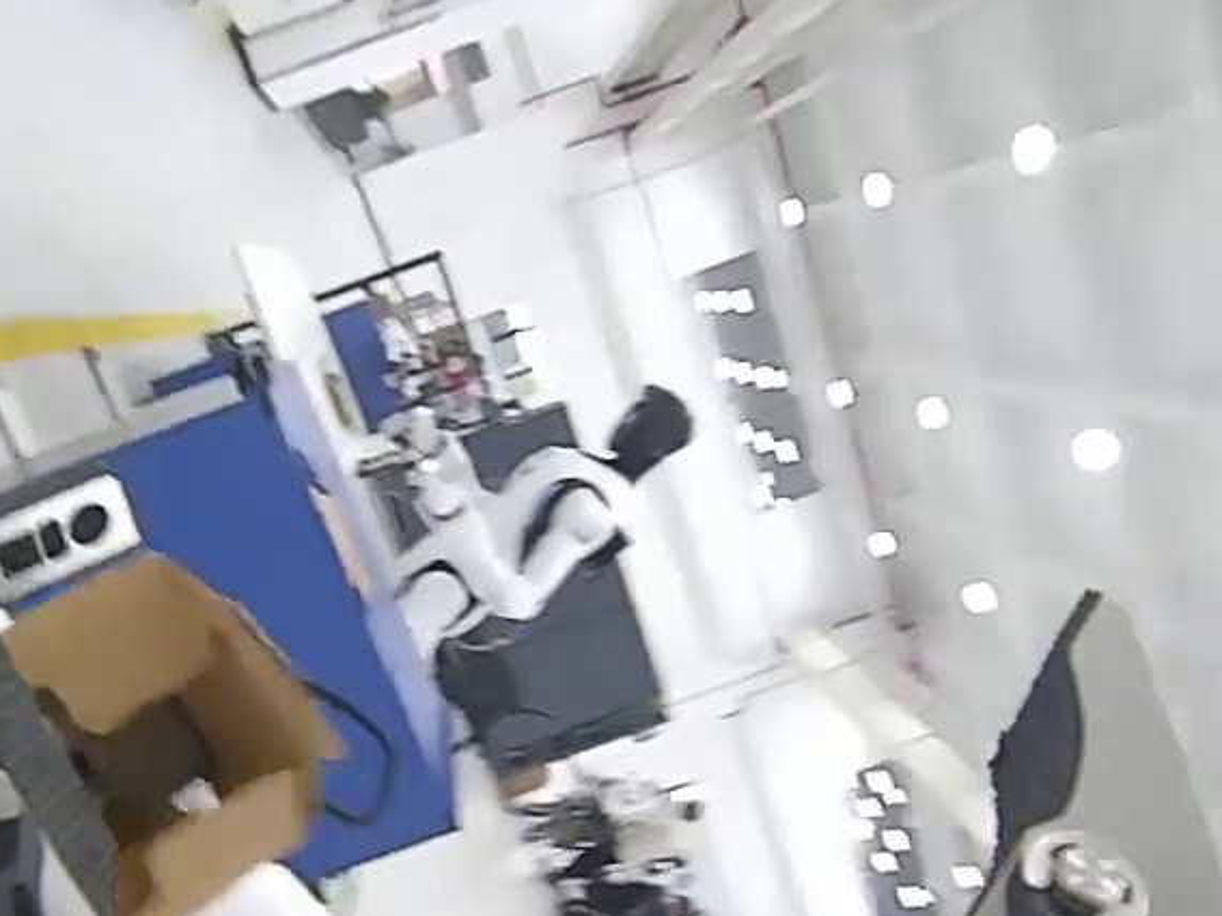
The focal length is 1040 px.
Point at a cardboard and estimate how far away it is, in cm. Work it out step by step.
Position in the image: (160, 686)
Edge pixels: (77, 586), (246, 869)
Apparent size = √((246 − 77)² + (869 − 586)²) = 330 px
Actual size ≈ 7.7 cm
Depth = focal length × actual size / apparent size = 1040 × 7.7 / 330 = 24.3 cm
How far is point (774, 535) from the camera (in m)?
7.66
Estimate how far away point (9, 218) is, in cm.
267.1
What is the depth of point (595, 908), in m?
6.97
